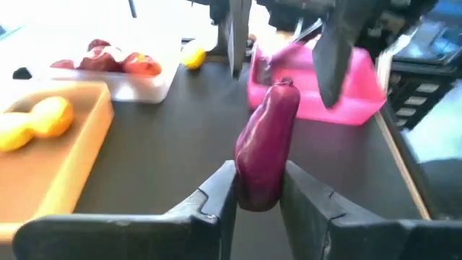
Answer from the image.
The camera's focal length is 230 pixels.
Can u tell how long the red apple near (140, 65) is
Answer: Best guess, 0.070 m.
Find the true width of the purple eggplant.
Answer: 0.021 m or so.
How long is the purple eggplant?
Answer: That's around 0.054 m.
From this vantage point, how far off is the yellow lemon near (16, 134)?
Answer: Looks like 0.376 m.
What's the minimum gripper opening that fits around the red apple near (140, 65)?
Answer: Looks like 0.040 m.
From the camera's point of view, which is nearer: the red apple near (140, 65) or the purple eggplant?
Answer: The purple eggplant, I think.
